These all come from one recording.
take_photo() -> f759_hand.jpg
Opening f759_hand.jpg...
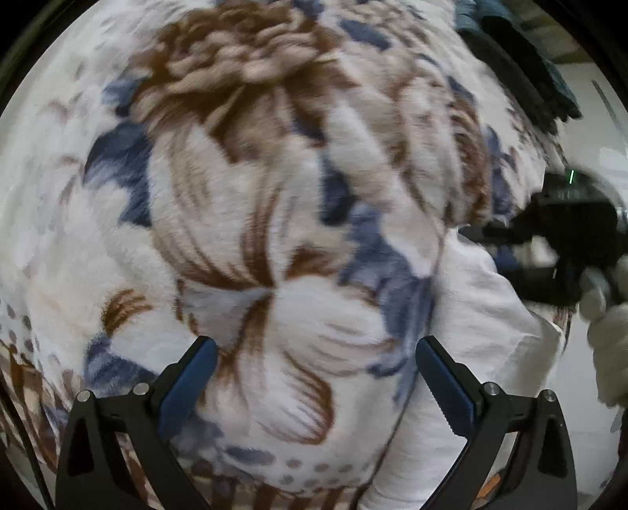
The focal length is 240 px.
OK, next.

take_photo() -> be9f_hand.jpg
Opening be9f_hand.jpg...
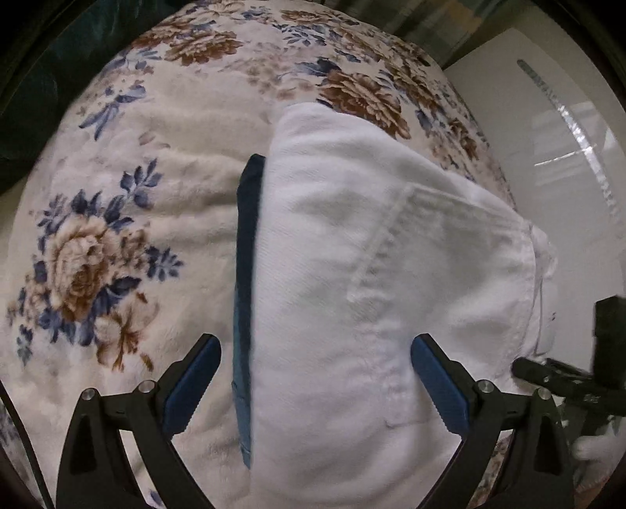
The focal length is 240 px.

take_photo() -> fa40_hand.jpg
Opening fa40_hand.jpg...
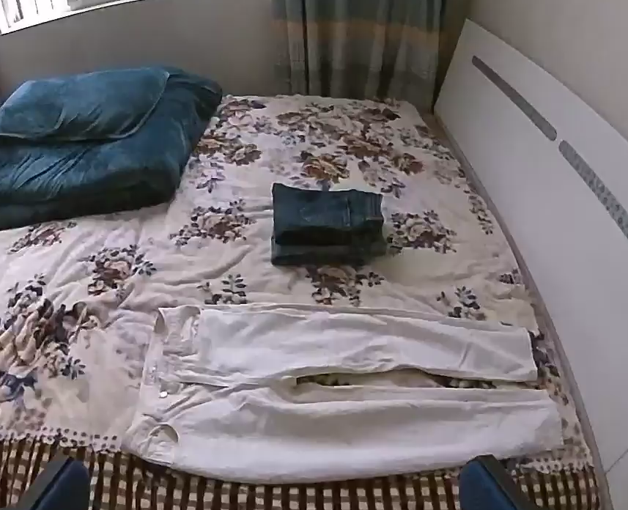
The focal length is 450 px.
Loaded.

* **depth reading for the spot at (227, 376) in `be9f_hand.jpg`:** 19.1 cm
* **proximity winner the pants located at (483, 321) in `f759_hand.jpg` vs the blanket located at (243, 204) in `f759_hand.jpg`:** the blanket
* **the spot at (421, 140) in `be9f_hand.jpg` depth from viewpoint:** 38.6 cm
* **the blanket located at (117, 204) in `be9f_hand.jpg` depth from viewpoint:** 18.5 cm
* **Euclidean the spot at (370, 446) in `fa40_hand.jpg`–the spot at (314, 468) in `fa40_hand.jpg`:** 11.7 cm
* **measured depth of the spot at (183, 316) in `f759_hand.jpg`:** 10.4 cm
